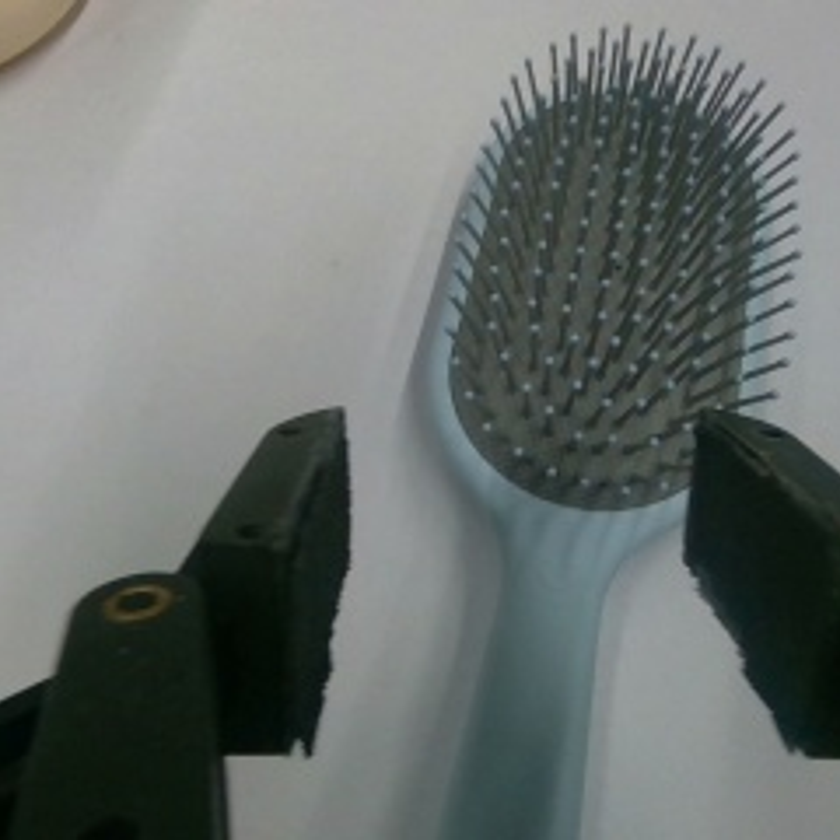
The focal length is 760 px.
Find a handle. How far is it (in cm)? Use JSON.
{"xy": [523, 750], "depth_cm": 15.2}
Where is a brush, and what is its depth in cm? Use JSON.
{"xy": [610, 306], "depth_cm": 16.7}
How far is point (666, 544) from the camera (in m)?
0.17
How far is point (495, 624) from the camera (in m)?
0.16
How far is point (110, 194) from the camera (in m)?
0.20
